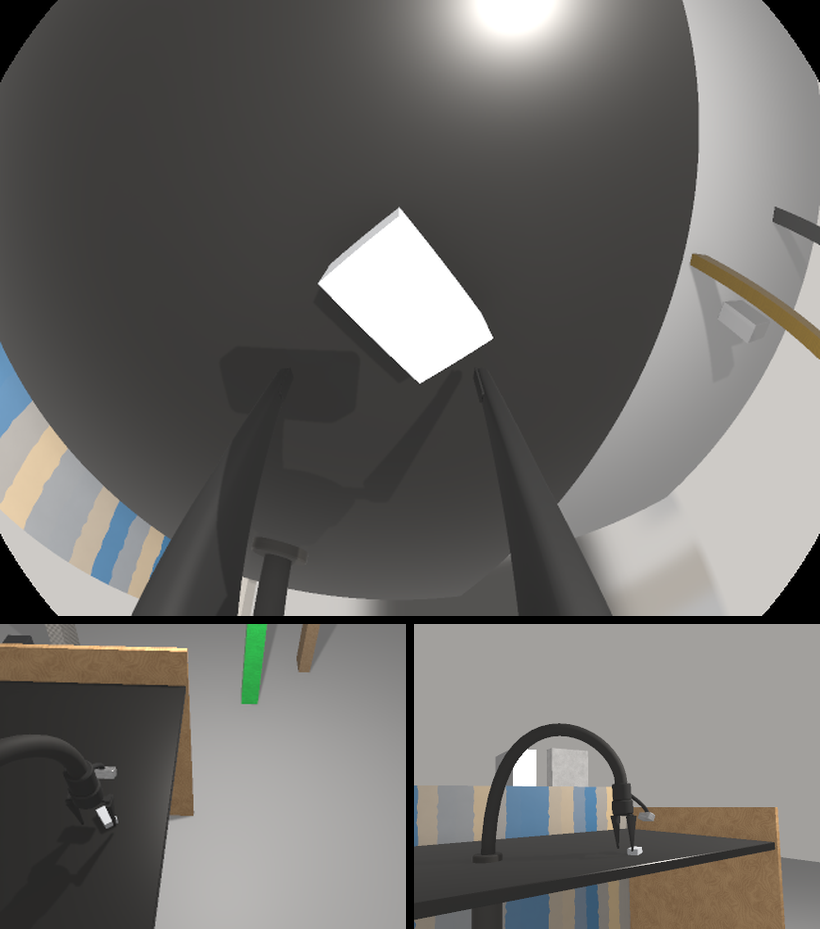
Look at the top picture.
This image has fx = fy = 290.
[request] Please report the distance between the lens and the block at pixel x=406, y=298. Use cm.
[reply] Roughly 10 centimeters.
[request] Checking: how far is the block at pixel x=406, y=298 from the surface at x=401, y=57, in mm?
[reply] Roughly 87 millimeters.
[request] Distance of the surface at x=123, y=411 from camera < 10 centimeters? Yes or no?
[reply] No.
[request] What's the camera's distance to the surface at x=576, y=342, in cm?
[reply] Roughly 13 centimeters.
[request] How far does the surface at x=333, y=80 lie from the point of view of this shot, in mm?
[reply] Roughly 79 millimeters.
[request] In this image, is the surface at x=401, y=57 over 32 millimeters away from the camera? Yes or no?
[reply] Yes.
